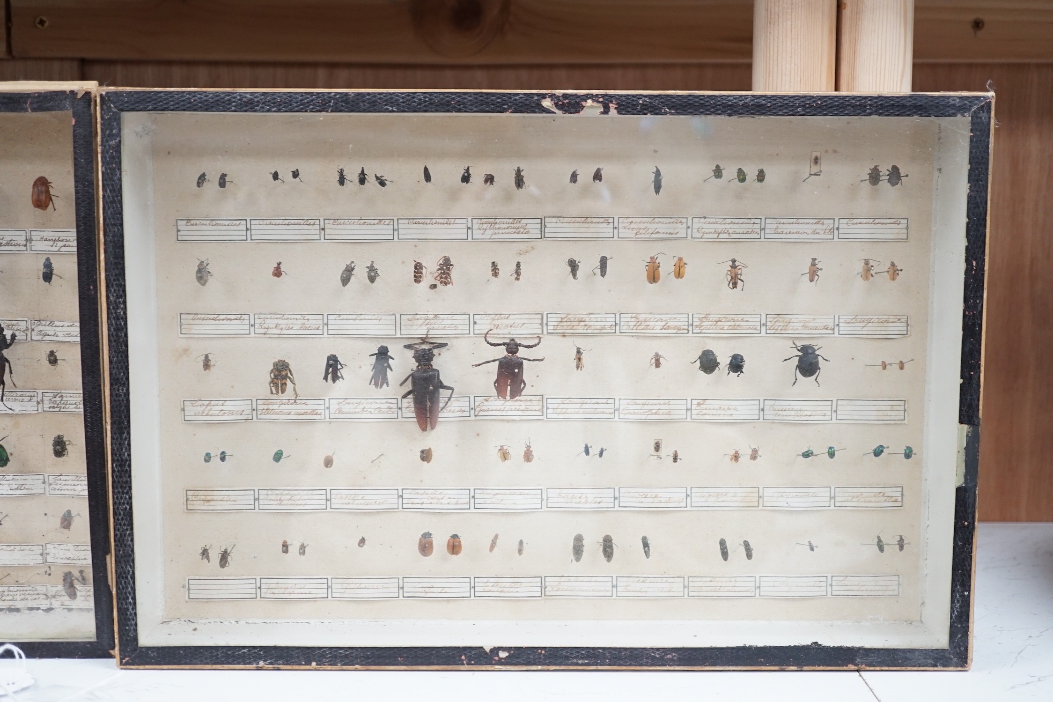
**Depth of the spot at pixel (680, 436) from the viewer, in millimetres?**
481 mm

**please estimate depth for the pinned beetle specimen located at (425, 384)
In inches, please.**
19 in

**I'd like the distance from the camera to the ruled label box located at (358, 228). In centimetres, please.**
47 cm

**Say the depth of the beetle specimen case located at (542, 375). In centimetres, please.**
48 cm

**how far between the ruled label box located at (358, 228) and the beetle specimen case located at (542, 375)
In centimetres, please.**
11 cm

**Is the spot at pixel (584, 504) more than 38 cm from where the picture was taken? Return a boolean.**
true

